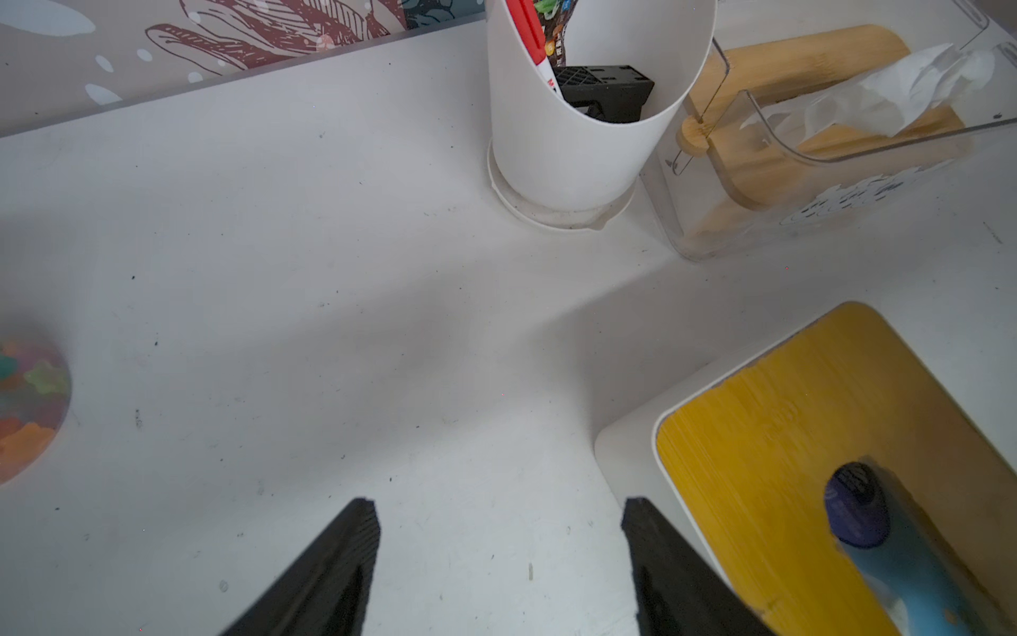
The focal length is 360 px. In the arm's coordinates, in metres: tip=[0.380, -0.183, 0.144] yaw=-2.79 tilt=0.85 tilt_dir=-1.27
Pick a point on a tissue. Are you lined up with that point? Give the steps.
Tissue: at (881, 100)
Where the gripper would land if lowered vertically: (490, 486)
Gap right in the image: about 0.175 m
Gap up in the image: about 0.156 m
Image right, in the arm's axes = (cos(yaw), sin(yaw)) = (cos(-2.79), sin(-2.79)) = (-0.939, -0.344)
Image up, in the arm's axes = (-sin(yaw), cos(yaw)) = (0.344, -0.939)
Move = gap right * image right + gap up * image up = 0.175 * (-0.939, -0.344) + 0.156 * (0.344, -0.939) = (-0.111, -0.207) m
Goal = tip + move = (0.380, -0.183) + (-0.111, -0.207) = (0.269, -0.390) m
Length of the move = sqrt((-0.111)^2 + (-0.207)^2) = 0.235 m
Lined up (within 0.02 m)? 0.235 >= 0.02, so no
